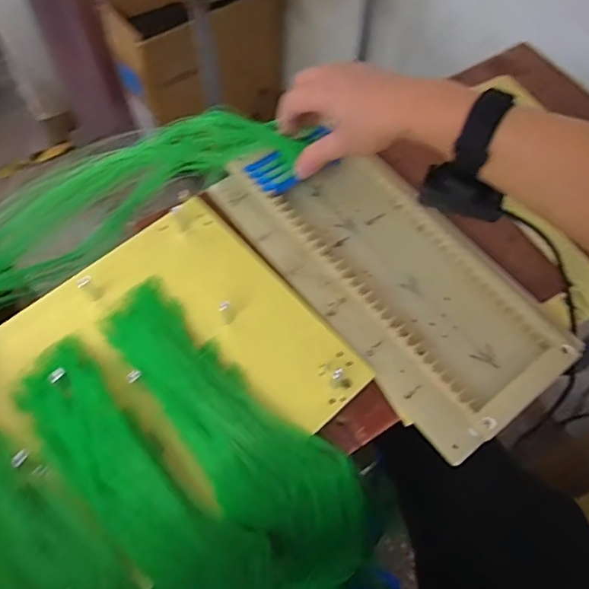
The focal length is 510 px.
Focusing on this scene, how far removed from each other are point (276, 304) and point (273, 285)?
18 millimetres

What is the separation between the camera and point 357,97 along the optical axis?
43.0 centimetres

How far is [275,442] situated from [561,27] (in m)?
0.944

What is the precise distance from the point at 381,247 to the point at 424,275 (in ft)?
0.157

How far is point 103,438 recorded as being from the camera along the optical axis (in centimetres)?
36.0

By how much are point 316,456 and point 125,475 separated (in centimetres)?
14.0

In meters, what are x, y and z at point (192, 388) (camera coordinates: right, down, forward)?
(-0.077, 0.071, 0.388)

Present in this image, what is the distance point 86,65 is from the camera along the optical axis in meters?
1.376

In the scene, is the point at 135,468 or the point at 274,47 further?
the point at 274,47

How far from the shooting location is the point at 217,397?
38.7cm

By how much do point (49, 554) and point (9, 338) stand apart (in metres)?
0.176

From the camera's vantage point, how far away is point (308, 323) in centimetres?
44.8

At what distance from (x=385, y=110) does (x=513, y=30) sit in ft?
2.589

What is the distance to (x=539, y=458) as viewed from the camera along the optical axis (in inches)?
39.99

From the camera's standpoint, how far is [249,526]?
383 mm

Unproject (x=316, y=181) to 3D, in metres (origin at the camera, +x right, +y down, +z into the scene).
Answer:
(0.022, -0.116, 0.527)

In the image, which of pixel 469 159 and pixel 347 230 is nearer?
pixel 469 159

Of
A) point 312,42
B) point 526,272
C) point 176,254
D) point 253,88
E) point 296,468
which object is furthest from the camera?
point 253,88

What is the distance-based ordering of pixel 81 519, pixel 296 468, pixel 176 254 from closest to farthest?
pixel 81 519
pixel 296 468
pixel 176 254

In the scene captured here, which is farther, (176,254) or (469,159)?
(176,254)

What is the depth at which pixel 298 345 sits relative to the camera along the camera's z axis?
1.447 ft

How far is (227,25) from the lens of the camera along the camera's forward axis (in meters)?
1.237

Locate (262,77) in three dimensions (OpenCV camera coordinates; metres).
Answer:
(-0.082, -0.563, 1.342)
